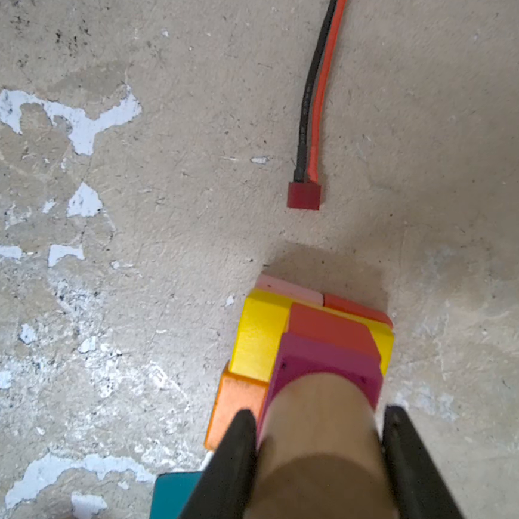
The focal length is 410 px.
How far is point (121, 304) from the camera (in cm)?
17.8
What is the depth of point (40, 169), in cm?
17.6
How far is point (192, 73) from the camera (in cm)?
17.6
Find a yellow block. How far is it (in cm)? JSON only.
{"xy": [262, 330], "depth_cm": 15.0}
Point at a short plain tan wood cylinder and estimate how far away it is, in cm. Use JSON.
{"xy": [321, 513], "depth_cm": 6.9}
